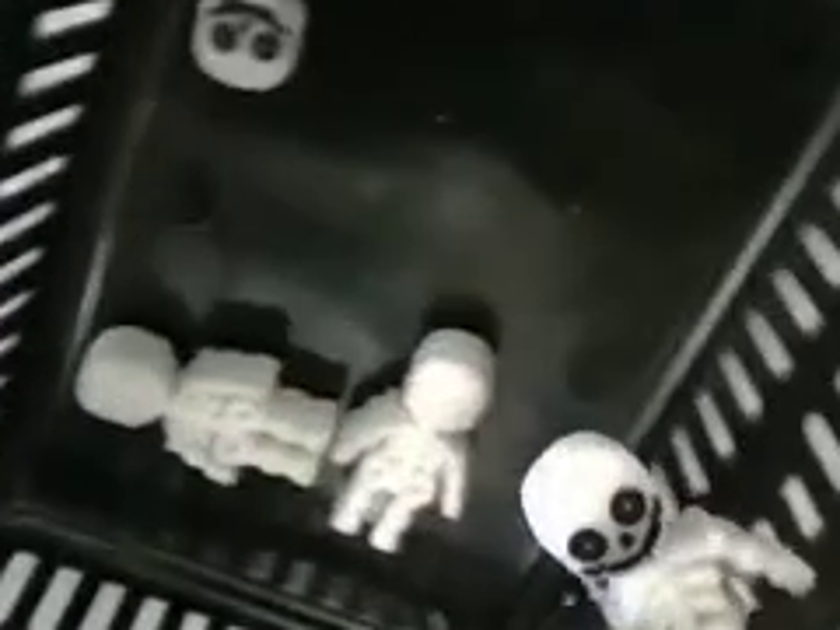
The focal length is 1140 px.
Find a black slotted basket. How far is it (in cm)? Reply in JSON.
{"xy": [757, 117], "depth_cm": 14.4}
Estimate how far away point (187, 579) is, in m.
0.180
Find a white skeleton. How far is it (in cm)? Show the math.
Location: (400, 449)
Edges: (343, 422), (466, 451)
Apparent span = sqrt((466 - 343)**2 + (451 - 422)**2) = 126 px
Real span ~ 1.8 cm
Depth = focal length * real span / apparent span = 1140 * 1.8 / 126 = 16.3 cm
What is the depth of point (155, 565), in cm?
17.9
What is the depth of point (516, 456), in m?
0.170
